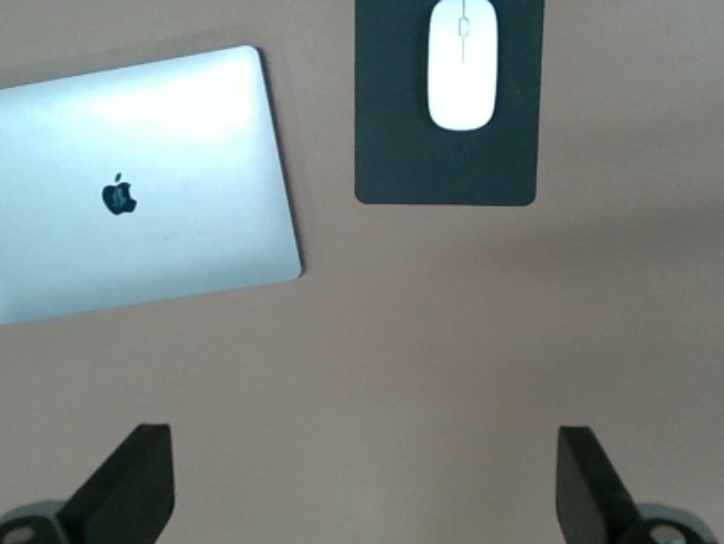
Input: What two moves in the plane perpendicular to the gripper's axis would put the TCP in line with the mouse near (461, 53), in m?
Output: right: 0.057; up: 0.163
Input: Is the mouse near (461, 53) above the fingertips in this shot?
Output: yes
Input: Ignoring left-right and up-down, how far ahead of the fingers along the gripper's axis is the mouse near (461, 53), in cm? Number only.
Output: 40.5
